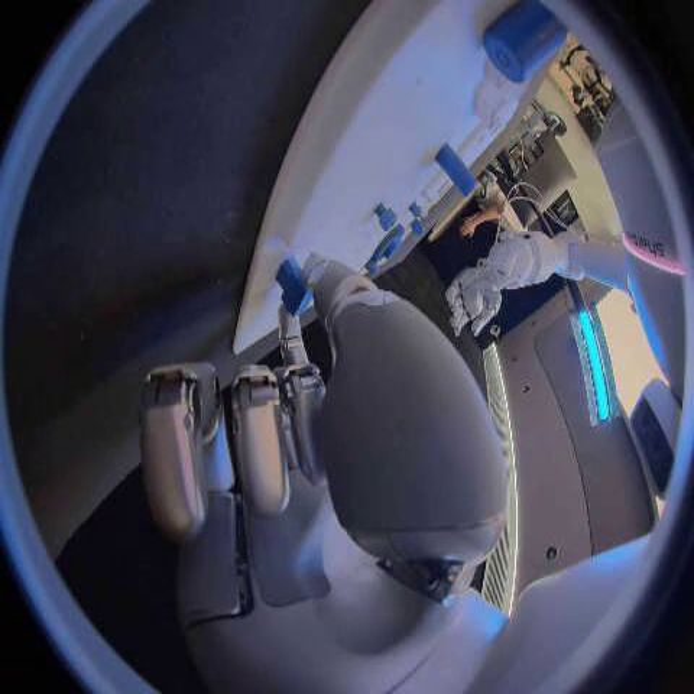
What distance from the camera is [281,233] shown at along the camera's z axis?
85 mm

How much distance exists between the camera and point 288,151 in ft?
0.210

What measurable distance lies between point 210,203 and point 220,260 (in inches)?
1.18

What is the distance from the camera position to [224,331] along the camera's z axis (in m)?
0.135

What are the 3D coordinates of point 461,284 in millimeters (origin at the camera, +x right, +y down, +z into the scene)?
(287, -120, 404)

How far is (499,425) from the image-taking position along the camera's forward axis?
149.9cm

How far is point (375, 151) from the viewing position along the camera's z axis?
0.073 m

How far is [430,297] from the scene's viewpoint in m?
1.874

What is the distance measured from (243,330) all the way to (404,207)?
21.6cm

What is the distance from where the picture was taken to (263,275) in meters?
0.109

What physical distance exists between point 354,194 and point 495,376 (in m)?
2.744

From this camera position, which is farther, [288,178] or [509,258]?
[509,258]

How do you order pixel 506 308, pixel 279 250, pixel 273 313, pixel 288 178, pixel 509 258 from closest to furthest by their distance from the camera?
pixel 288 178 → pixel 279 250 → pixel 273 313 → pixel 509 258 → pixel 506 308

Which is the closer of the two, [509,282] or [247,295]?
[247,295]

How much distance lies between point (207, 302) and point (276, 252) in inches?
1.86

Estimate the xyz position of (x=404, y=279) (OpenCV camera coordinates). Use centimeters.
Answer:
(55.7, -47.9, 164.9)

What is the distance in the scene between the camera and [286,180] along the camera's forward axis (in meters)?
0.070

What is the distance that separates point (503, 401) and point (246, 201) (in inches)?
97.10

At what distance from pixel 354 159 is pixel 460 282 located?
1.441 ft

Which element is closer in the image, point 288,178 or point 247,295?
point 288,178

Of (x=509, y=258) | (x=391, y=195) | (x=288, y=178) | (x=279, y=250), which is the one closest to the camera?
(x=288, y=178)

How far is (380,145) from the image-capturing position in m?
0.072

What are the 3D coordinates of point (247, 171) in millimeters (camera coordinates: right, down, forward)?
(-36, -55, 59)
